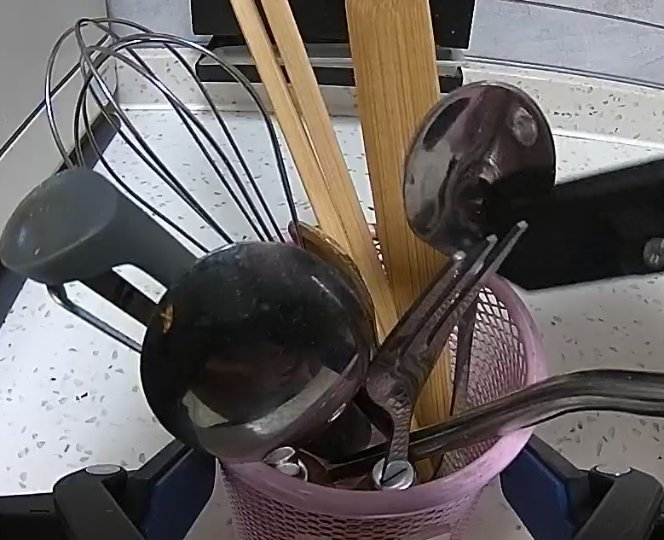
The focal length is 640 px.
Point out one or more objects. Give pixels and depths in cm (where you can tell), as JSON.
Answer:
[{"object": "long metal handle", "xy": [658, 393], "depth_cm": 8.9}, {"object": "pink mesh basket", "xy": [360, 539]}, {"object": "steel spoon", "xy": [470, 155], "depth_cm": 11.5}, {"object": "dark ladle", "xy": [258, 351], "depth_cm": 9.4}, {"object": "bamboo spatula", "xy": [395, 60], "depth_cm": 15.1}, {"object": "whisk", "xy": [213, 134], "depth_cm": 39.7}]

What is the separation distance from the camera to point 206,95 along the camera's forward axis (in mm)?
409

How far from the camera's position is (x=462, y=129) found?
0.115m

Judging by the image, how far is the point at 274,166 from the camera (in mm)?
372

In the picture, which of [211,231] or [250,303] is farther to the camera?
[211,231]

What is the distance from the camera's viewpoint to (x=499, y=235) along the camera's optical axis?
12.0cm

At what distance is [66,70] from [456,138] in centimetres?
28.6

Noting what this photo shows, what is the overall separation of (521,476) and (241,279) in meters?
0.071

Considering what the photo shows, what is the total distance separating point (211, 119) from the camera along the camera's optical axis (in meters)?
0.411

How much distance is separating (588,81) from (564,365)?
22.1 cm

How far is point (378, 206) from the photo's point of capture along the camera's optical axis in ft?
0.527

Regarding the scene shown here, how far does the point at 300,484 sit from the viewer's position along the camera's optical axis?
0.117m

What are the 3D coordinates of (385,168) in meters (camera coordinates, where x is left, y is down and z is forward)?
(-0.013, -0.025, 0.158)

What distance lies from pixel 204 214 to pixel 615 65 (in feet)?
0.942

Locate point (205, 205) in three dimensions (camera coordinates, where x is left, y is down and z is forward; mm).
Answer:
(69, -35, 342)

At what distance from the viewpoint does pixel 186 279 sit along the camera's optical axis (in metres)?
0.092

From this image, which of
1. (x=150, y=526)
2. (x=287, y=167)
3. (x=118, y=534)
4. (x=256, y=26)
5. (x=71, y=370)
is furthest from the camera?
(x=287, y=167)

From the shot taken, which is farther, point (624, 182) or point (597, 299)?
point (597, 299)
